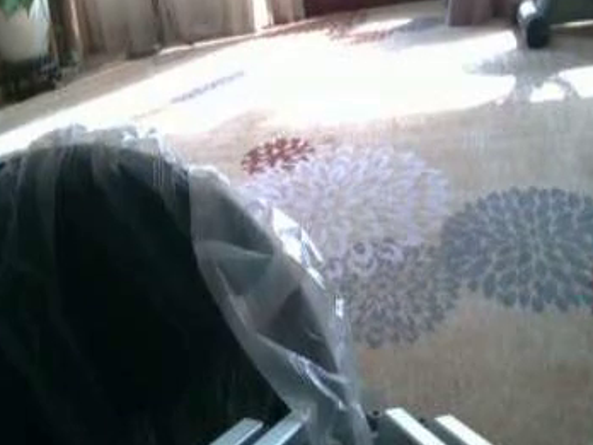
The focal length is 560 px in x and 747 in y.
The point at (300, 91) appears at a camera distance of 6.7ft.
In the depth comparison of the point at (276, 9) and the point at (203, 96), the closer one is the point at (203, 96).
Looking through the camera, the point at (169, 115) is about 6.8ft away.
